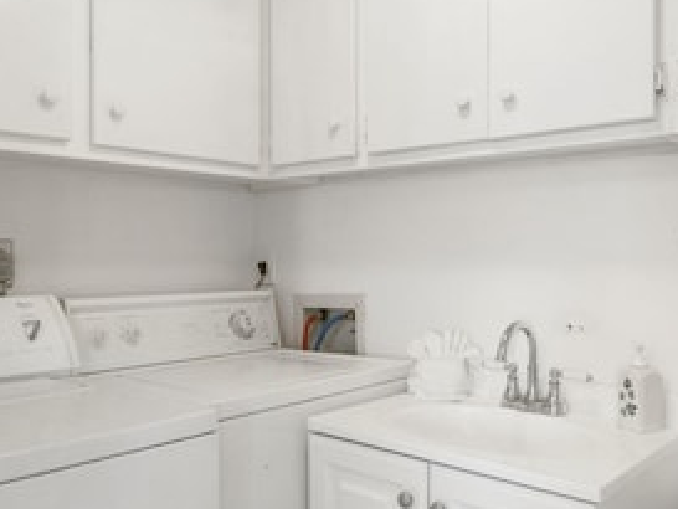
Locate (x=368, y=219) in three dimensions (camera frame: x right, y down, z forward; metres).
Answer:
(0.10, -0.11, 2.20)

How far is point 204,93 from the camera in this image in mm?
1957

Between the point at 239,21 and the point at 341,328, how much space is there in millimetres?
1045

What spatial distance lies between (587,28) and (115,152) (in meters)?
1.19

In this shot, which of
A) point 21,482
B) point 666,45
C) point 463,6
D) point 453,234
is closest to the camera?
point 21,482

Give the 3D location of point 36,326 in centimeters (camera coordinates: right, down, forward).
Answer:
(-76, 18, 167)

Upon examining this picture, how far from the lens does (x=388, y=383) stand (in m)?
1.95

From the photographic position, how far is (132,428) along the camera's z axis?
124cm

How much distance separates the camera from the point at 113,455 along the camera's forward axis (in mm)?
1193

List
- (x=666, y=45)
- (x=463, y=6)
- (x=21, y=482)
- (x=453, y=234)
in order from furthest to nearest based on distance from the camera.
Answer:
(x=453, y=234) → (x=463, y=6) → (x=666, y=45) → (x=21, y=482)

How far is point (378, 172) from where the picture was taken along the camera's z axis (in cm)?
210

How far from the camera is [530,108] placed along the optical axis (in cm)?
153

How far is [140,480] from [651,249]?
1.28 meters

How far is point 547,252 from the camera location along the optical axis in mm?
1798

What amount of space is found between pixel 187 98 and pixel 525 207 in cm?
100

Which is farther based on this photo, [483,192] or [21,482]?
[483,192]

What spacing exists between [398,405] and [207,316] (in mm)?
725

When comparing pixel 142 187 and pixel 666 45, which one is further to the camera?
pixel 142 187

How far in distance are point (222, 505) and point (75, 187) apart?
1.06 meters

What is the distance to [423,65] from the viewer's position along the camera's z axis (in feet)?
5.68

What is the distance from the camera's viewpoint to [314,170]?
2028mm

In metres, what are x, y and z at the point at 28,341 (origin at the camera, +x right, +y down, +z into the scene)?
(-0.76, 0.22, 1.64)

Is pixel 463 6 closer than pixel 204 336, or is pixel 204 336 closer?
pixel 463 6
